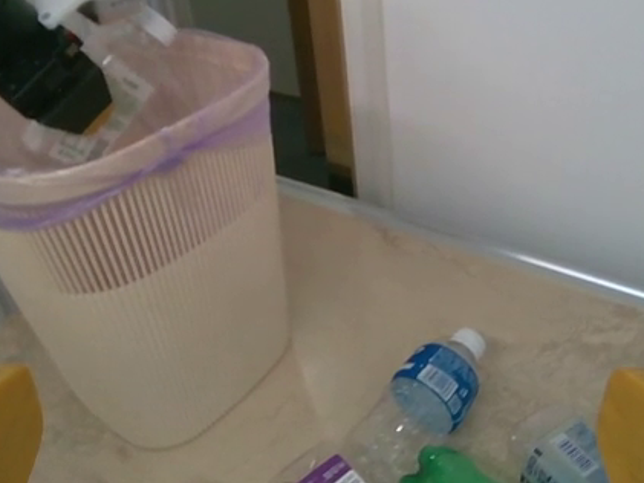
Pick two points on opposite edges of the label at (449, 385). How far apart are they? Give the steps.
Real span ≈ 6.1 cm
Edges: (413, 354), (471, 404)
Span in pixels = sqrt((471 - 413)^2 + (404 - 354)^2) = 77 px
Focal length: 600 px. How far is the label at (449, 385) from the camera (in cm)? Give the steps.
Distance from the camera = focal length * real span / span in pixels = 600 * 6.1 / 77 = 47.5 cm
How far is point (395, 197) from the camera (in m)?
0.90
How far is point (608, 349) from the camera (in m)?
0.57
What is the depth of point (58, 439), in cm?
55.8
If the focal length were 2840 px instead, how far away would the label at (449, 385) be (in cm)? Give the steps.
Distance from the camera = focal length * real span / span in pixels = 2840 * 6.1 / 77 = 225.0 cm
